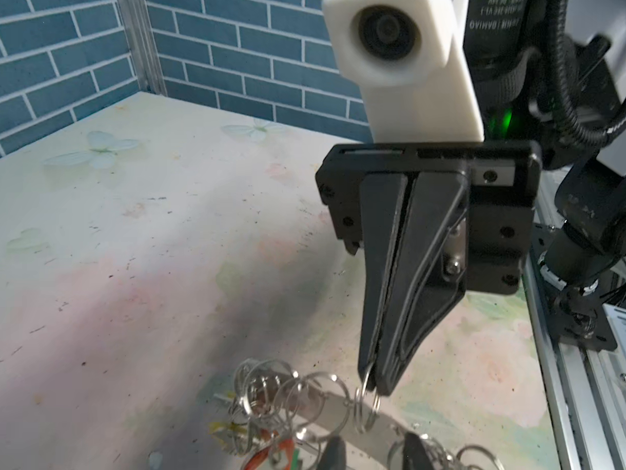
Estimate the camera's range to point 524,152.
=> It's roughly 12.3 centimetres from the lens.
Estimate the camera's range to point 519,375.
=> It's roughly 30.4 centimetres from the lens.
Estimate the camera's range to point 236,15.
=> It's roughly 65.9 centimetres from the lens.
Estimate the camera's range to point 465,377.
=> It's roughly 30.3 centimetres from the lens.
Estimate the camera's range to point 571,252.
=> It's roughly 33.1 centimetres from the lens.
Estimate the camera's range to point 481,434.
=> It's roughly 26.6 centimetres from the lens.
